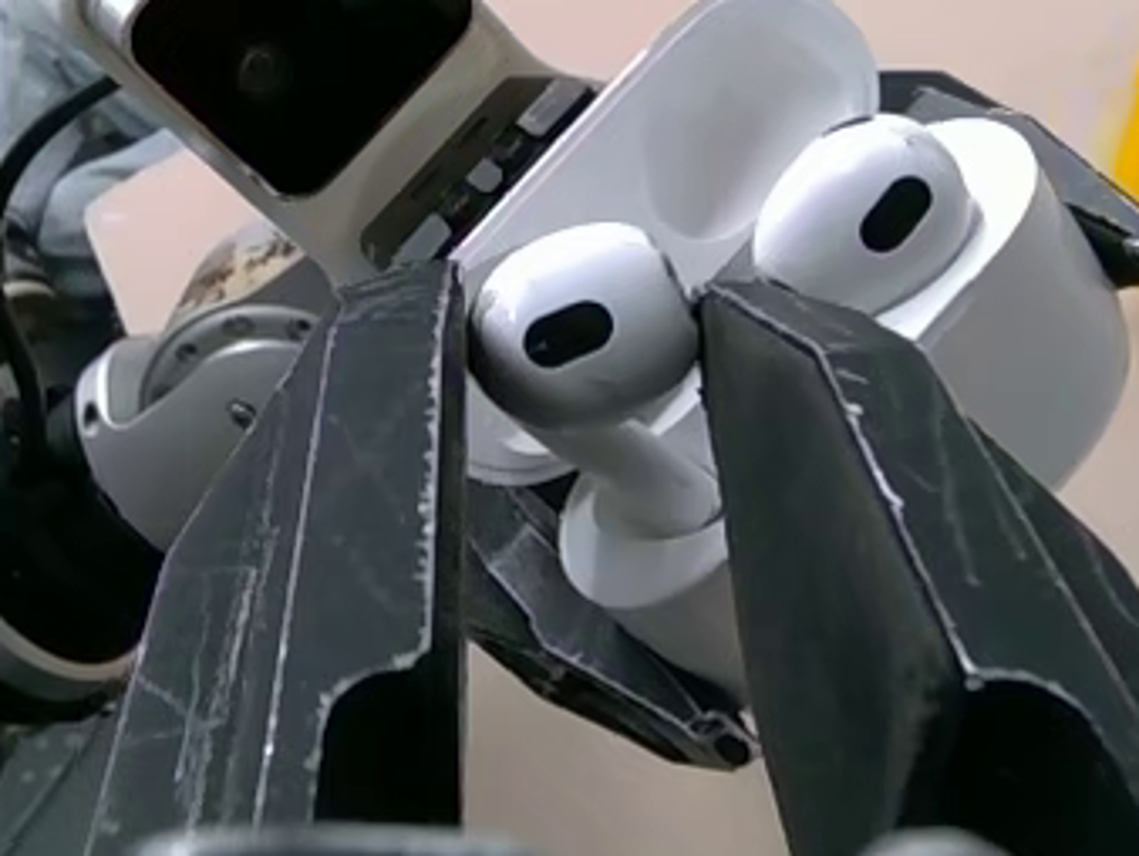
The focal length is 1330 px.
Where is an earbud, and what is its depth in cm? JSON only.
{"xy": [581, 318], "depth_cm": 10.0}
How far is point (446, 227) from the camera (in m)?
0.180
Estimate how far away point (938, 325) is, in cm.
11.8
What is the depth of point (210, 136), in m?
0.168
